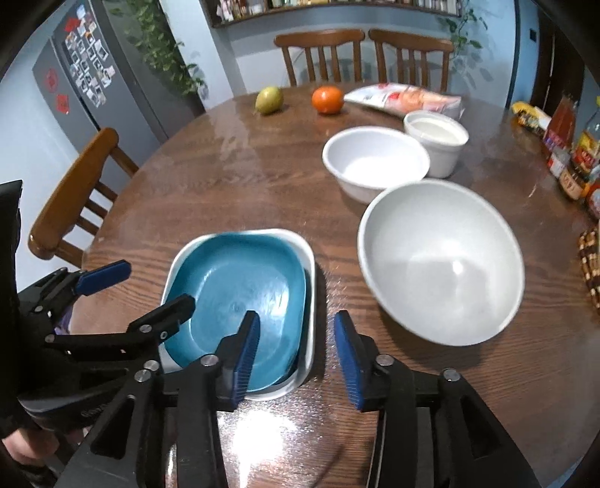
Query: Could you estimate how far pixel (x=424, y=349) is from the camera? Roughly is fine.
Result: 6 in
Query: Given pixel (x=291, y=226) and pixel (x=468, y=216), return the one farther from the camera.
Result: pixel (x=291, y=226)
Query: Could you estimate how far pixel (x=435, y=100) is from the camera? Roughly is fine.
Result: 10 in
